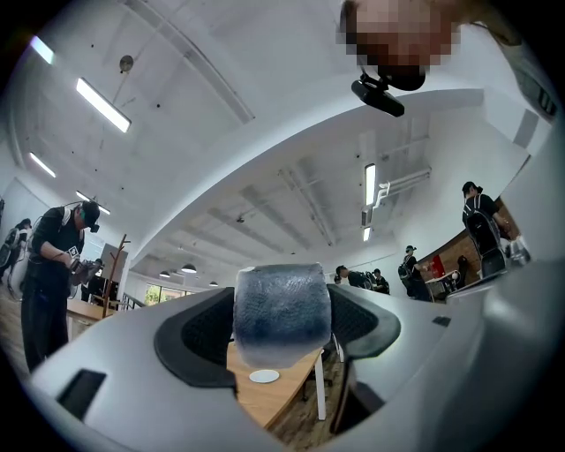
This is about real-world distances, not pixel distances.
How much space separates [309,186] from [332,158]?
821 mm

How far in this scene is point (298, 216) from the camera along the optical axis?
14.163 feet

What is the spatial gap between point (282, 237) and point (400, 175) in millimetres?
4684

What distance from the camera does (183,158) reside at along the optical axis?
7.239ft

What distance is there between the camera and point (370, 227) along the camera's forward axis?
3.874 m

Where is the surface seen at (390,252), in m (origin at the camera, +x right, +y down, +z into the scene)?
(4.782, 1.277, 4.829)

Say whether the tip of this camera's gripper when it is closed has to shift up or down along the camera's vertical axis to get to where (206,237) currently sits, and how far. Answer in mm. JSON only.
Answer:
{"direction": "down", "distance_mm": 460}

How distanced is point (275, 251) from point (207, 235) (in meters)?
3.396

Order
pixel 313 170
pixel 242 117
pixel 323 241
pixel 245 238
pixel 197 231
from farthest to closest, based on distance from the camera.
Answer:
1. pixel 323 241
2. pixel 245 238
3. pixel 197 231
4. pixel 313 170
5. pixel 242 117

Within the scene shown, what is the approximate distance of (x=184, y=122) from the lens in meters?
1.650

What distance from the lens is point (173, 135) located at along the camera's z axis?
1.780 meters

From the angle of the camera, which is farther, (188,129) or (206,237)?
(206,237)

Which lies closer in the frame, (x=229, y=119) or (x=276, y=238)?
(x=229, y=119)

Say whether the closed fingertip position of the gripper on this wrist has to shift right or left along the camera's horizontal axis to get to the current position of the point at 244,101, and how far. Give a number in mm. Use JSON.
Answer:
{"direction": "left", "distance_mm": 524}

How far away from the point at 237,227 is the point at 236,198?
4.668ft

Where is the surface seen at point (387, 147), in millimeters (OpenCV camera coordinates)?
(2112, -1520, 2041)

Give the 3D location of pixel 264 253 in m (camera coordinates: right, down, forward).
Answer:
(-0.902, 1.607, 7.006)

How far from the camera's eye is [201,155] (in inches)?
88.52

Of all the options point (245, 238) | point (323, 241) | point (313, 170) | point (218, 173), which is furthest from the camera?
point (323, 241)

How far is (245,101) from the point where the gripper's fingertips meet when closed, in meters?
2.260

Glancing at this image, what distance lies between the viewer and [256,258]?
7476mm

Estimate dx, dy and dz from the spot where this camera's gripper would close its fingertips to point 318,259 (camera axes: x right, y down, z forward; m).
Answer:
(1.800, 1.720, 6.177)

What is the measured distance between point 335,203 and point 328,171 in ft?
4.006

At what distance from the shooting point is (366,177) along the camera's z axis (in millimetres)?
2116

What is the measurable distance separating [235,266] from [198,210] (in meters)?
6.813

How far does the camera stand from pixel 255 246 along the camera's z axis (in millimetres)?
6205

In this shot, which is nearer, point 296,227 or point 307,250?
point 296,227
